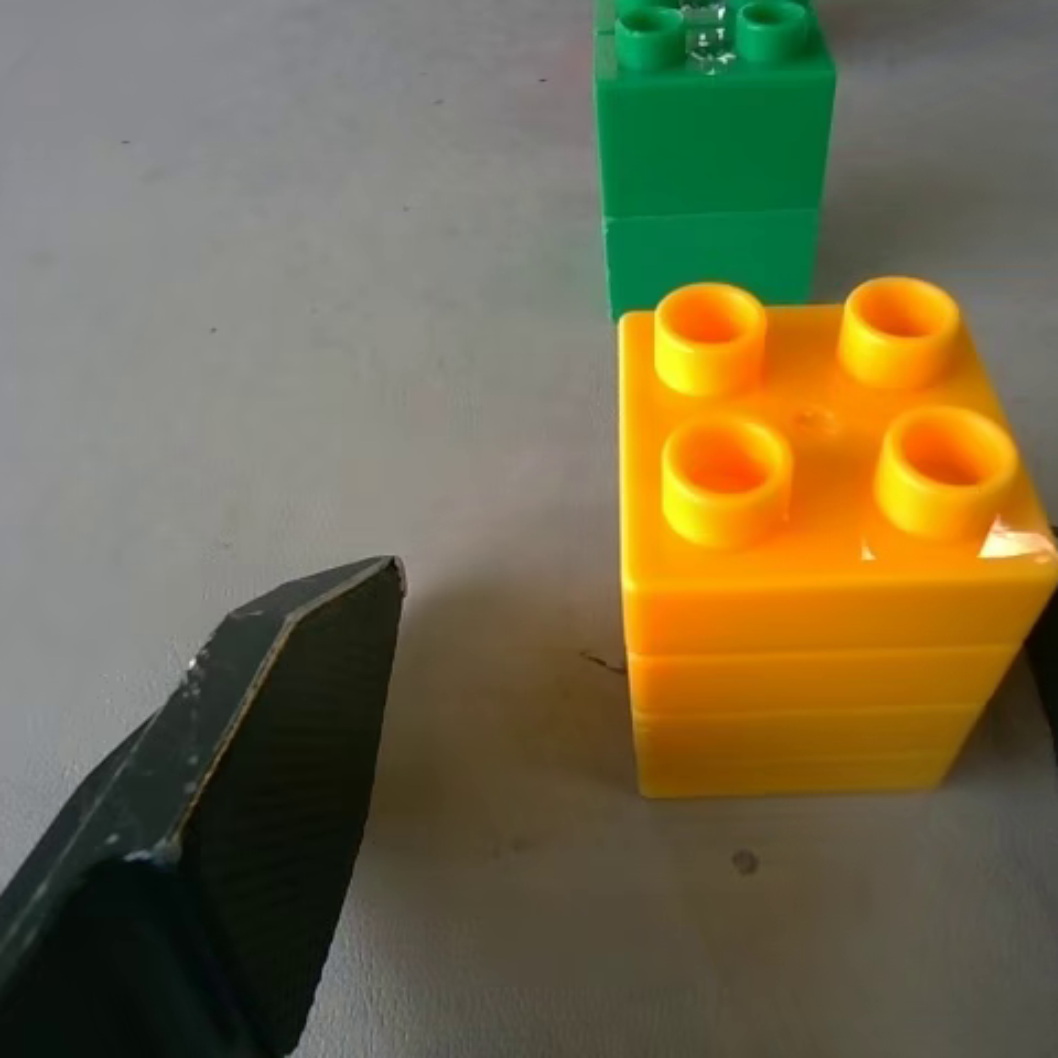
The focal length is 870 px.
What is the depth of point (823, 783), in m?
0.084
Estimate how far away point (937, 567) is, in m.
0.064
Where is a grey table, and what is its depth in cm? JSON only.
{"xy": [250, 285], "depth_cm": 14.3}
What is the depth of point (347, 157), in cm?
16.8
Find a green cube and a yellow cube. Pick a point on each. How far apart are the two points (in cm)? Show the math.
Green cube: at (715, 146), depth ≈ 10.9 cm
Yellow cube: at (821, 549), depth ≈ 6.5 cm
Gap across the image ≈ 5.0 cm
Depth gap = 10.9 - 6.5 = 4.4 cm
Distance = √(gap across the image² + depth gap²) = √(5.0² + 4.4²) = 6.7 cm
